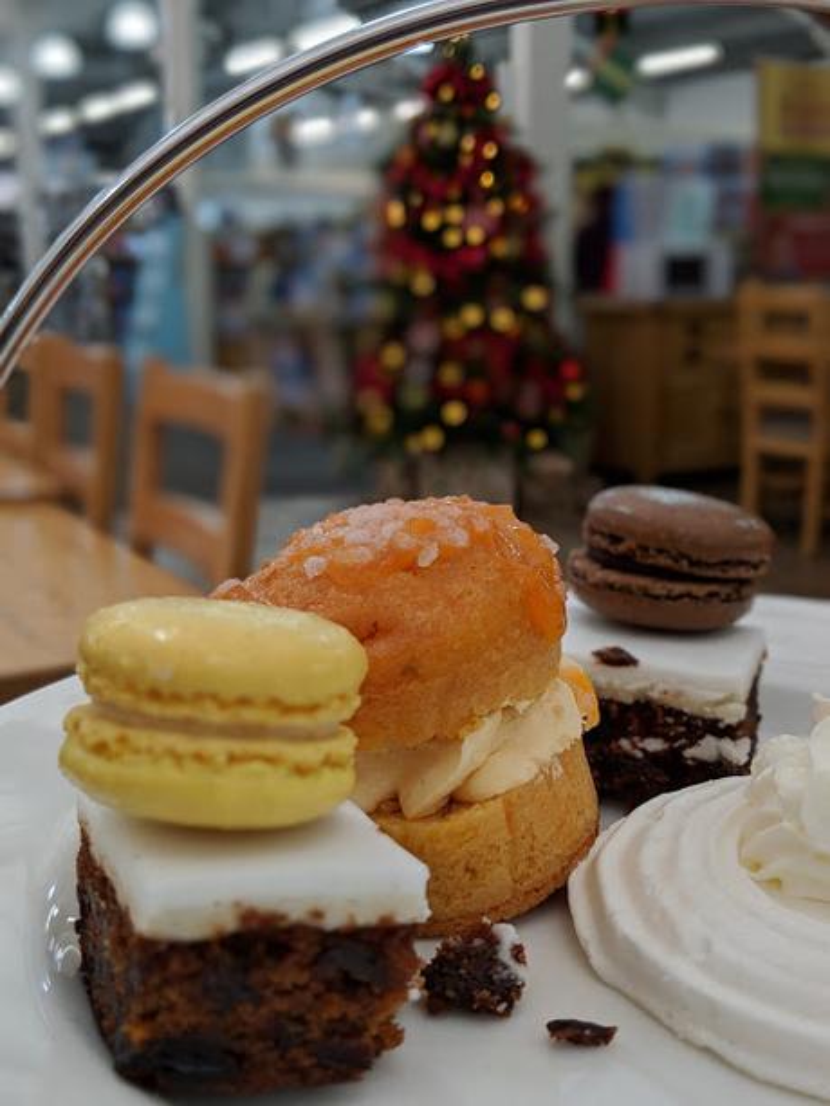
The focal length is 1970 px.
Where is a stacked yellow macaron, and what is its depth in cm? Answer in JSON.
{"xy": [215, 711], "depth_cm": 28.8}
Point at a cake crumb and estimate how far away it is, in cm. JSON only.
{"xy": [477, 971], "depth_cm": 33.1}
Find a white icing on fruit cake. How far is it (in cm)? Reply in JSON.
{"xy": [255, 874], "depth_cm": 28.6}
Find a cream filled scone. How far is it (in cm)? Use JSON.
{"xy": [457, 693], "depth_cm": 35.0}
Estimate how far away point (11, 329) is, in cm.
33.3
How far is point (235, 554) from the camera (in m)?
0.616
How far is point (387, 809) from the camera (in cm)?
35.8
